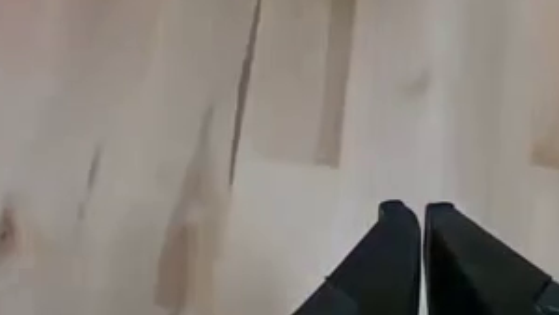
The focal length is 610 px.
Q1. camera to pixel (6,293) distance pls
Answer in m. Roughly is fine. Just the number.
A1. 0.25

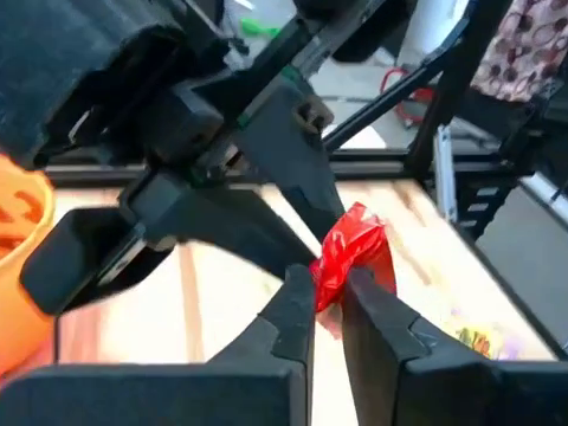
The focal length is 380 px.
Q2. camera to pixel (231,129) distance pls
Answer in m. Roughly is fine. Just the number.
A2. 0.15

